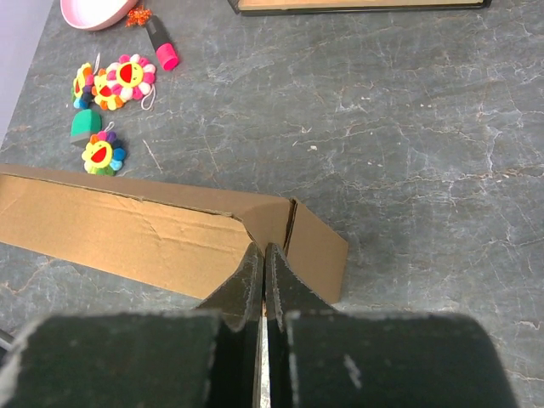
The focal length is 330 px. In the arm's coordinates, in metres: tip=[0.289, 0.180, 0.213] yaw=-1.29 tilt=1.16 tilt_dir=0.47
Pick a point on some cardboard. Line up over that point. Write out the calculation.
Cardboard: pixel (180, 238)
Going straight down, the gripper lands at: (326, 266)
Offset right in the image ~ -0.059 m
Offset up in the image ~ 0.011 m
Image right, in the arm's axes = (cos(yaw), sin(yaw)) = (cos(-1.29), sin(-1.29)) = (0.277, -0.961)
Image up, in the arm's axes = (-sin(yaw), cos(yaw)) = (0.961, 0.277)
Move = offset right * image right + offset up * image up = -0.059 * (0.277, -0.961) + 0.011 * (0.961, 0.277) = (-0.006, 0.060) m
New position = tip + move = (0.289, 0.180) + (-0.006, 0.060) = (0.283, 0.240) m
Length of the move = sqrt((-0.006)**2 + 0.060**2) = 0.060 m
Lined up already (within 0.02 m)? 0.060 >= 0.02, so no
